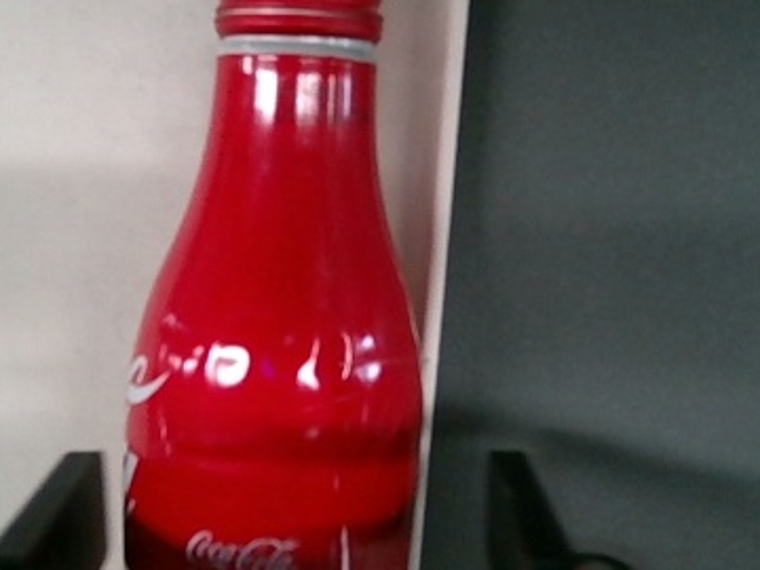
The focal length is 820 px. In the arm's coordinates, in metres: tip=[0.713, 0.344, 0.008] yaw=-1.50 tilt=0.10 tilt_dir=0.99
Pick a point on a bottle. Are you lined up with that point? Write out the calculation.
Bottle: at (283, 307)
Going straight down, the gripper lands at: (285, 481)
Offset right in the picture: about 0.003 m
Offset up in the picture: about 0.037 m
Picture right, in the arm's axes = (cos(yaw), sin(yaw)) = (cos(-1.50), sin(-1.50)) = (0.071, -0.997)
Picture up, in the arm's axes = (-sin(yaw), cos(yaw)) = (0.997, 0.071)
Move = offset right * picture right + offset up * picture up = 0.003 * (0.071, -0.997) + 0.037 * (0.997, 0.071) = (0.037, 0.000) m
New position = tip + move = (0.713, 0.344) + (0.037, 0.000) = (0.750, 0.344) m
Length of the move = sqrt(0.037^2 + 0.000^2) = 0.037 m
Lined up (within 0.02 m)? 0.037 >= 0.02, so no
